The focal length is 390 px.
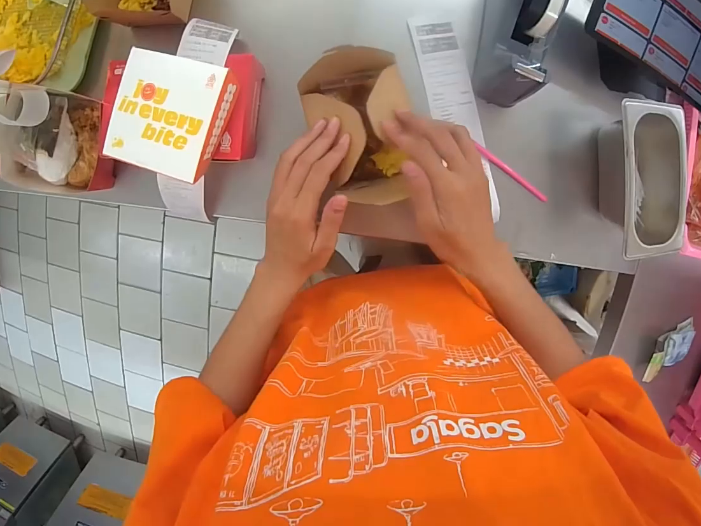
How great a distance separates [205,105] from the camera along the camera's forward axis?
0.300 meters

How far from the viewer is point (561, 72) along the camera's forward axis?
1.397ft

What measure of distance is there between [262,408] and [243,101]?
28.0cm

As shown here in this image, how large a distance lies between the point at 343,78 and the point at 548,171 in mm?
330

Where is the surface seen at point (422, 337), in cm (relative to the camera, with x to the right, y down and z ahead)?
(5.9, 6.2, 31.5)

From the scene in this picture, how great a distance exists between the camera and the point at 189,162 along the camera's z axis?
1.038 feet

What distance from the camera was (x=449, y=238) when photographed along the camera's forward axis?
0.327 m

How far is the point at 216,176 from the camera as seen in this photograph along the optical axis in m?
0.423

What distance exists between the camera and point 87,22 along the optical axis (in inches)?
13.41

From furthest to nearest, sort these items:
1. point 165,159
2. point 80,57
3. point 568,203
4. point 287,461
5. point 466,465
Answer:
point 568,203 > point 80,57 > point 165,159 > point 287,461 > point 466,465

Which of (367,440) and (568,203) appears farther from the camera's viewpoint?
(568,203)

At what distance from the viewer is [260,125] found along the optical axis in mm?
414

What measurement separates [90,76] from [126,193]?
0.536ft

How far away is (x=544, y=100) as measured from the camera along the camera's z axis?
0.460m

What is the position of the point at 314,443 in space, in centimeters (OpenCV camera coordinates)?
(-2.3, 11.4, 22.8)

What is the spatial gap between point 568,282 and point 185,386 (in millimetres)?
1151

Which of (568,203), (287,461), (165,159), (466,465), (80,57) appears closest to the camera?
(466,465)

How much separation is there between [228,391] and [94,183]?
12.33 inches

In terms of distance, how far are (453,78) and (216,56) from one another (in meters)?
0.259

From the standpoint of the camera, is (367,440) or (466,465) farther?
(367,440)

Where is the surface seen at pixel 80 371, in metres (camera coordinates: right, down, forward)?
(-1.161, 0.479, 1.347)

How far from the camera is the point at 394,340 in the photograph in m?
0.311

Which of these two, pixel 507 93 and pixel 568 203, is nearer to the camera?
pixel 507 93
